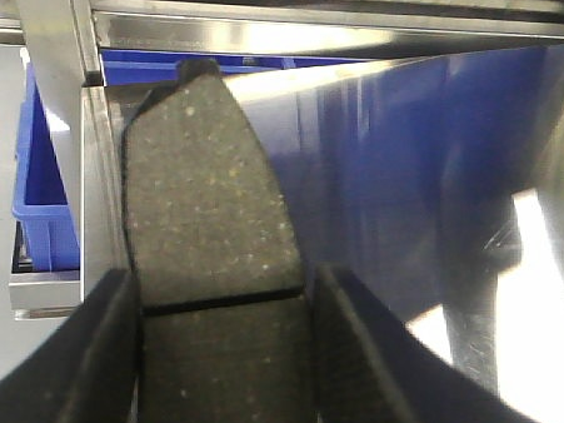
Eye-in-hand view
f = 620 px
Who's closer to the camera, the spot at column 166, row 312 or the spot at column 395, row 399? The spot at column 395, row 399.
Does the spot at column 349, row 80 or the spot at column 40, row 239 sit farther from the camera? The spot at column 40, row 239.
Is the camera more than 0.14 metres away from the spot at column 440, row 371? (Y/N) N.
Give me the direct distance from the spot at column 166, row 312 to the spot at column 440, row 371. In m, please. Roughly 0.048 metres.
